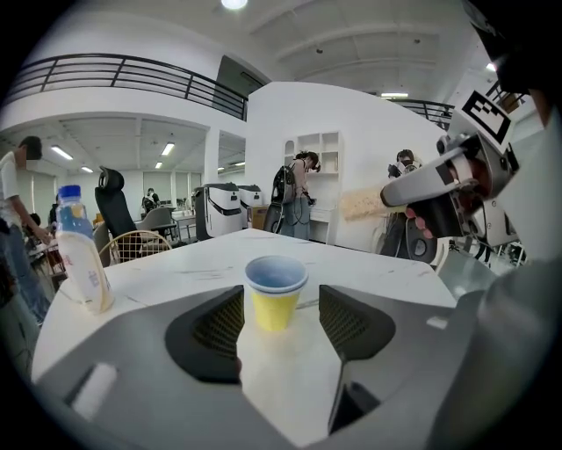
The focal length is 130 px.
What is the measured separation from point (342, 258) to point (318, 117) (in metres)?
2.59

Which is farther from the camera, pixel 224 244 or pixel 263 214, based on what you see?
pixel 263 214

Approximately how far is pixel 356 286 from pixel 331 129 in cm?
246.0

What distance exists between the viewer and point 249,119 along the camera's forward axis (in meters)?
2.81

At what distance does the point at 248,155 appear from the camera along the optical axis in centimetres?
298.1

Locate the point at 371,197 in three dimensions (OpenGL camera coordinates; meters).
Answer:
(0.107, 0.030, -0.136)

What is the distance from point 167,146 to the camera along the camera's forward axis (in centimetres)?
253.5

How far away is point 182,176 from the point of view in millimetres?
5171

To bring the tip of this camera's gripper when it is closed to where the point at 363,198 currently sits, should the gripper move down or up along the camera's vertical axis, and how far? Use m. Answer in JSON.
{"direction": "up", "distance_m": 0.082}

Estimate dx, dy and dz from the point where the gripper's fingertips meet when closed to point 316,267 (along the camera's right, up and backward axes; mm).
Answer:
(80, -55, -192)

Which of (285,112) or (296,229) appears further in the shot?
(285,112)

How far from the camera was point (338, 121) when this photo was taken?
5.853 feet

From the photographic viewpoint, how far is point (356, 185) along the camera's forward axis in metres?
1.84

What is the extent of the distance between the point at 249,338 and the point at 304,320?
7.7 cm

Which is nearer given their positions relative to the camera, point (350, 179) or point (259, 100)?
point (350, 179)

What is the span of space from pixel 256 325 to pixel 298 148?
236.3cm

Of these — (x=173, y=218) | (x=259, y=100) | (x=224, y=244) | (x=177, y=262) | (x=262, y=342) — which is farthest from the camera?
(x=259, y=100)

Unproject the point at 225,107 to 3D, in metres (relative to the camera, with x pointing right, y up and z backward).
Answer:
(-1.353, 2.847, -2.530)

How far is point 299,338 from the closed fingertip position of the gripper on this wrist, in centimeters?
9.3

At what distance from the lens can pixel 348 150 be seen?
181.1cm

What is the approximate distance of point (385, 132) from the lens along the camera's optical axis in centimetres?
144.0

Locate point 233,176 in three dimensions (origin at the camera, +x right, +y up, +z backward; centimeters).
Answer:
(-234.5, 232.6, -624.3)

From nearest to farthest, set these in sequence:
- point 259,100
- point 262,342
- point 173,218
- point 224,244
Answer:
1. point 262,342
2. point 224,244
3. point 173,218
4. point 259,100

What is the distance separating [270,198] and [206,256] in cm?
254.3

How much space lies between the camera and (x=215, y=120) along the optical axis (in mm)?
2257

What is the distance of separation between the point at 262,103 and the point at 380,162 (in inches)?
113.20

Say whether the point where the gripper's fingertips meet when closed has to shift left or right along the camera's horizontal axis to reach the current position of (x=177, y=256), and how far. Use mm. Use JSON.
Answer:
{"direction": "left", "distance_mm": 290}
